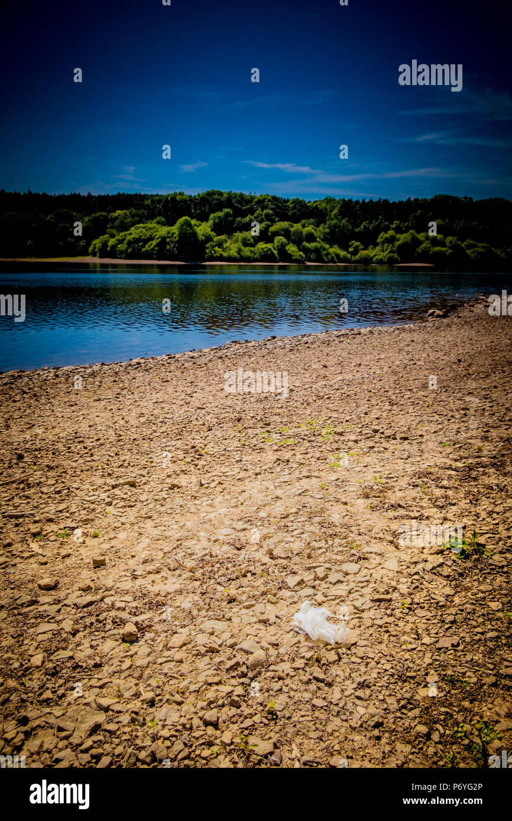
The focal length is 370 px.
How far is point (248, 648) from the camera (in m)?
4.02
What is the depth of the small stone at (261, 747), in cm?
313.1
